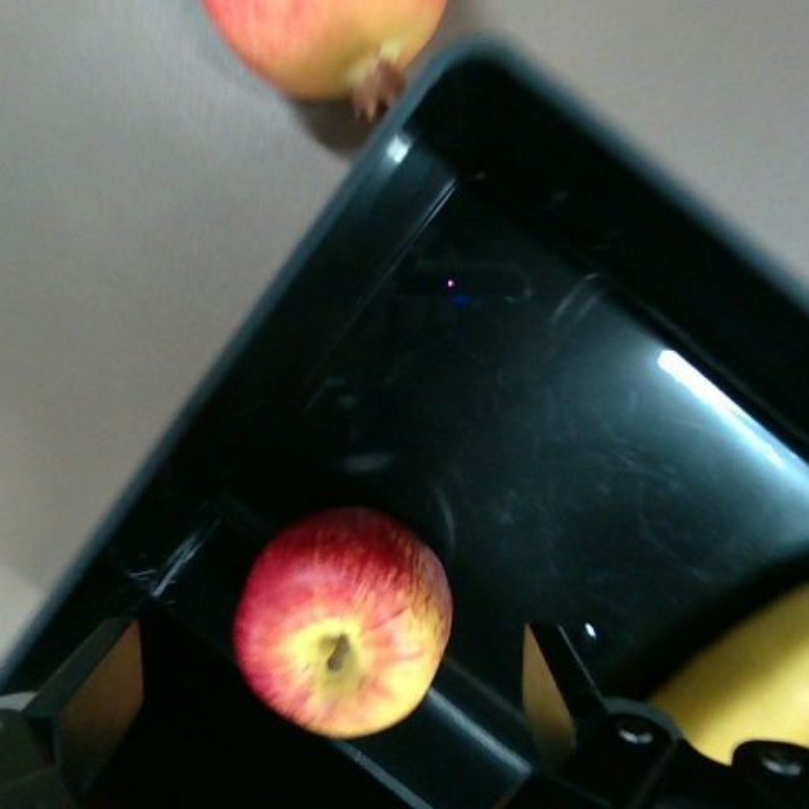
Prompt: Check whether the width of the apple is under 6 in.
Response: Yep.

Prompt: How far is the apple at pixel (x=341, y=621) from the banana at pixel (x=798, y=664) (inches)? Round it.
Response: 6 in.

